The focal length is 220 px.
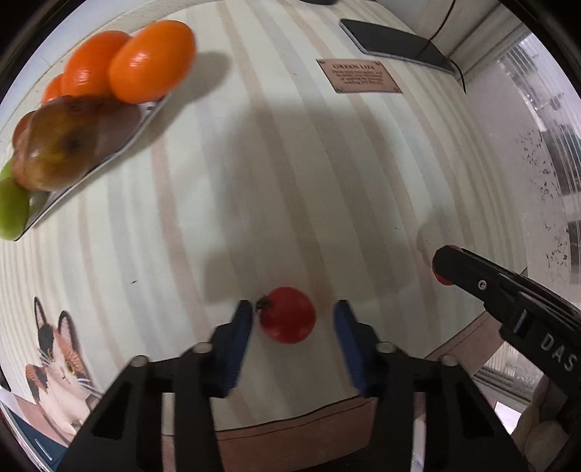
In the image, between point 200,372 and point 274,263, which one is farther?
point 274,263

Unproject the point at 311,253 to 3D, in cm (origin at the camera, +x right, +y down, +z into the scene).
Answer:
(1.3, 0.5, 14.5)

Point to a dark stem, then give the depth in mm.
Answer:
(262, 304), 128 mm

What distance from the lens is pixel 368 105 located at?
160 millimetres

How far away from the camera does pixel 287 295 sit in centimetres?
13.1

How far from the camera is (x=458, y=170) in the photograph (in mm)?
167

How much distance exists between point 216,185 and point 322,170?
74 mm

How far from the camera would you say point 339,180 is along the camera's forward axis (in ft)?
0.495

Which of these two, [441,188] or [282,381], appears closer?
[282,381]

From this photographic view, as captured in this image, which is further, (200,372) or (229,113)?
(229,113)

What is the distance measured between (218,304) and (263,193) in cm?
7.9

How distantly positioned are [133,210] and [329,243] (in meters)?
0.145

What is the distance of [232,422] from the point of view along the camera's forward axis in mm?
129

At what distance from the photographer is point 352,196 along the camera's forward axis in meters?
0.151

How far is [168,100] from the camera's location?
0.142m

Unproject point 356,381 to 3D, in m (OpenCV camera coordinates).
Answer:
(0.024, 0.051, 0.071)

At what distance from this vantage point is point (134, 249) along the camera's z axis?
13.2cm

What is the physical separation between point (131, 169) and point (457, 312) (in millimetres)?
305
